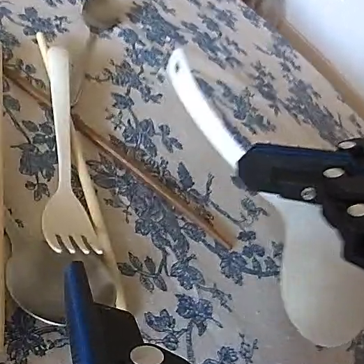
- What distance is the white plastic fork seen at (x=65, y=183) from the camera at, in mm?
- 206 mm.
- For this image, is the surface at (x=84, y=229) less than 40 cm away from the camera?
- Yep.
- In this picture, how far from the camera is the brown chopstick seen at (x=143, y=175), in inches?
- 9.4 in.
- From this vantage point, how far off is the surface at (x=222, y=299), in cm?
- 21.8 cm.
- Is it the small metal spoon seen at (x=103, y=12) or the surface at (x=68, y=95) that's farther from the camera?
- The small metal spoon seen at (x=103, y=12).
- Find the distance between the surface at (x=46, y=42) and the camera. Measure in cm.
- 27.8 cm.
